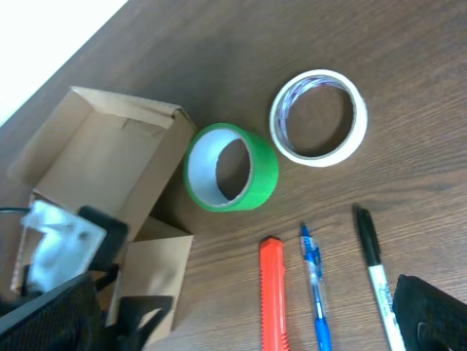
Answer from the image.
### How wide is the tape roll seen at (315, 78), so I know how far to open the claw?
0.092 m.

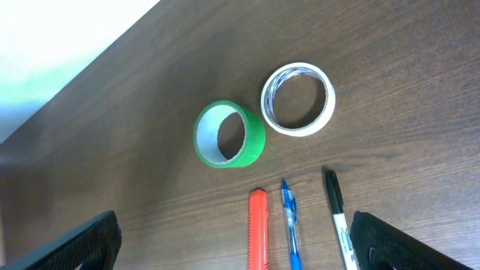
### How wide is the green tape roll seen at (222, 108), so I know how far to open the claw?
0.099 m.

